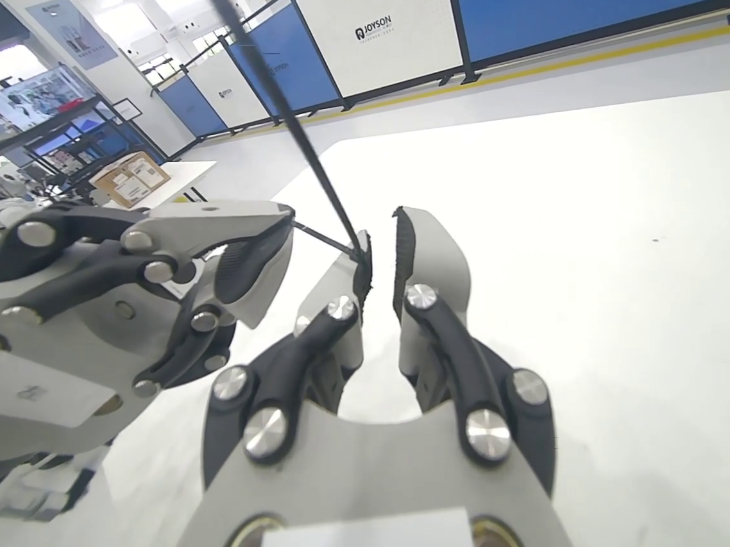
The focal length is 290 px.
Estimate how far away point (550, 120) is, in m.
0.387
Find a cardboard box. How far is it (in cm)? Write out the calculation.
Location: (133, 176)
Endpoints: (108, 194), (153, 161)
Apparent span = sqrt((153 - 108)^2 + (194 - 161)^2) = 56 px
Actual span ≈ 22.8 cm
Depth = focal length * actual span / apparent span = 290 * 22.8 / 56 = 118.1 cm
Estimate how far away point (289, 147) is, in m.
2.711
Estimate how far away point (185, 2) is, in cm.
415.2
